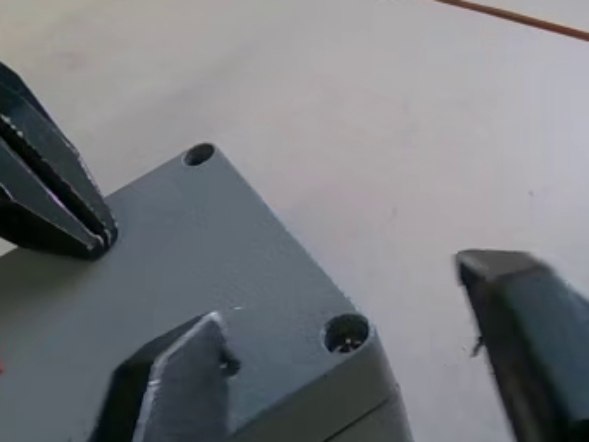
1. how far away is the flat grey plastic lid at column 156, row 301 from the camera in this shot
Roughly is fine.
13 cm.
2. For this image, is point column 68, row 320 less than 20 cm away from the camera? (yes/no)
Yes.
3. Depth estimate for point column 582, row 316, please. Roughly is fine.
7 cm.
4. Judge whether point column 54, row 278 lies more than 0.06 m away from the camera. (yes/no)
Yes.
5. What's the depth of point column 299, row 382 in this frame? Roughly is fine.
10 cm.
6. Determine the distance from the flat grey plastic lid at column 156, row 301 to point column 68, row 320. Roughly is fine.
2 cm.
